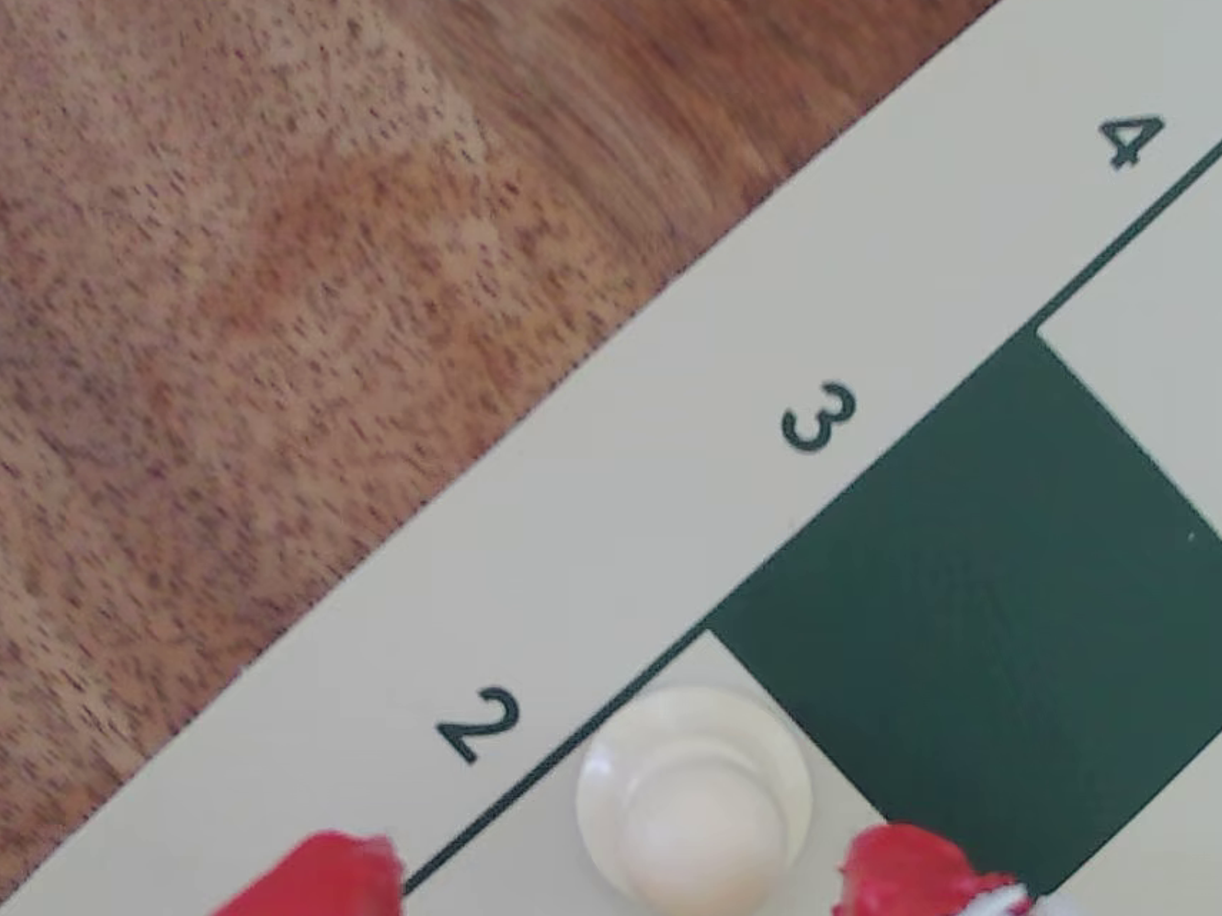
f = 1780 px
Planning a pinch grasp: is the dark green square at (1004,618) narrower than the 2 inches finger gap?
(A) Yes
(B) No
(A)
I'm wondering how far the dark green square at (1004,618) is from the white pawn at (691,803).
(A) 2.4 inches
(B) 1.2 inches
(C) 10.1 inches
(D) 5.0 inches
(B)
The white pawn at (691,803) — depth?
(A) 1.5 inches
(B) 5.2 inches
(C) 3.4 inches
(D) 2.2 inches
(B)
